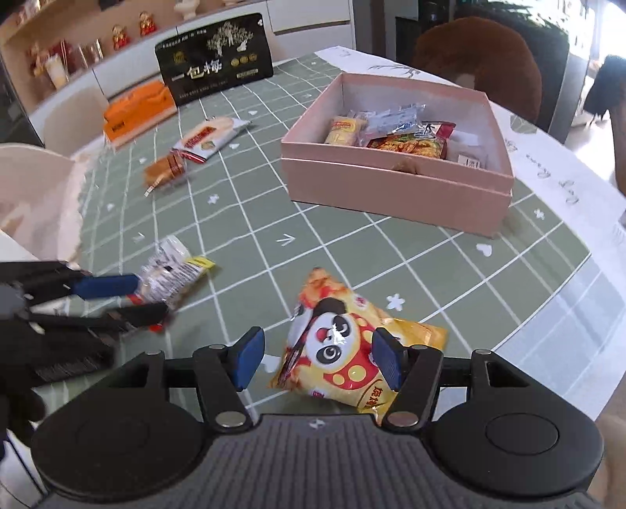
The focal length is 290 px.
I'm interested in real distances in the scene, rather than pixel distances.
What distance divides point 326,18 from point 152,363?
1603mm

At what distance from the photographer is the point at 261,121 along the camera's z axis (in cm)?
40.2

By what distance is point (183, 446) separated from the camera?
44 millimetres

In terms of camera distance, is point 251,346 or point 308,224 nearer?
point 251,346

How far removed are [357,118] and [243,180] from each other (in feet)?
0.57

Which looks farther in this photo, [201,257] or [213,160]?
[213,160]

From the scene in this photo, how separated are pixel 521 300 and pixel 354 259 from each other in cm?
14.6

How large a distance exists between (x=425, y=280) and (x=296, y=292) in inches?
4.00

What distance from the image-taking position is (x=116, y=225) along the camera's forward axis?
0.31 m

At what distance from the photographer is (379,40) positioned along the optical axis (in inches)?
96.66

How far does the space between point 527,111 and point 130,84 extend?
1.58m

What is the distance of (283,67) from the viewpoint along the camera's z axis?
0.57 m

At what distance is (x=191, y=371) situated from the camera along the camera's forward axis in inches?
3.18

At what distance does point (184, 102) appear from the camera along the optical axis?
1.714ft

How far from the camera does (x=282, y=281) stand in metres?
0.23

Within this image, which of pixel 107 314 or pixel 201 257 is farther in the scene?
pixel 201 257

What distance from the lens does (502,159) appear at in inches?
8.20

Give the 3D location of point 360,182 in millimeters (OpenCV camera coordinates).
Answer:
(37, -68, 237)

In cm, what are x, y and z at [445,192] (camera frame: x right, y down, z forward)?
(10.3, -5.6, 21.3)

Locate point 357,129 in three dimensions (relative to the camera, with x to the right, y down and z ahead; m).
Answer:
(0.048, -0.156, 0.313)

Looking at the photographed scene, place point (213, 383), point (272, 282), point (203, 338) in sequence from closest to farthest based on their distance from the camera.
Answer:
1. point (213, 383)
2. point (203, 338)
3. point (272, 282)

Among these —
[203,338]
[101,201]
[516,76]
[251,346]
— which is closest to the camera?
[251,346]

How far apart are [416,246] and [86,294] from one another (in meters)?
0.26
